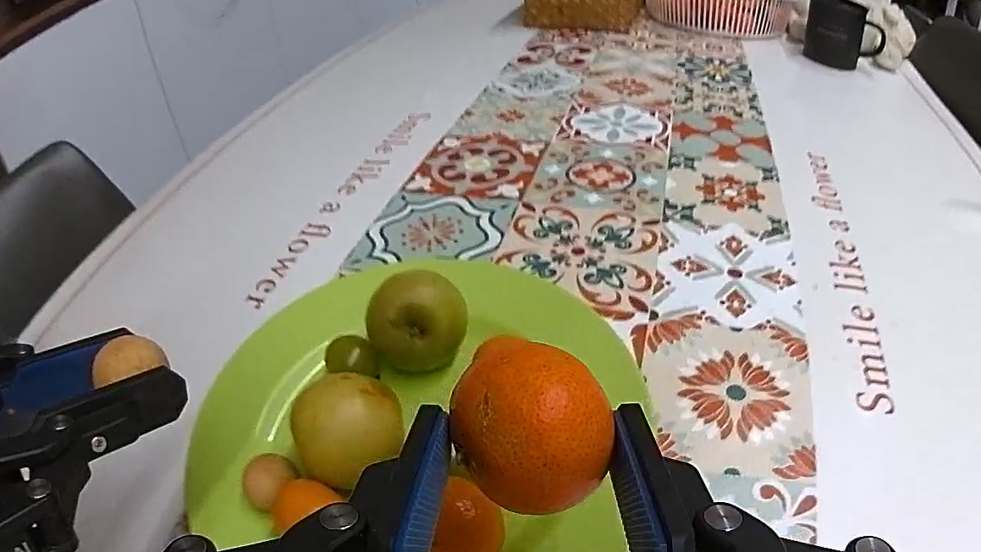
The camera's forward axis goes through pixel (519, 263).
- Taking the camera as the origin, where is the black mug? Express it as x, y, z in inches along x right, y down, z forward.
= (16.0, -12.7, 21.9)
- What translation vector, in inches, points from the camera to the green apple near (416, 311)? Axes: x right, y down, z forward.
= (-2.0, 0.6, 9.2)
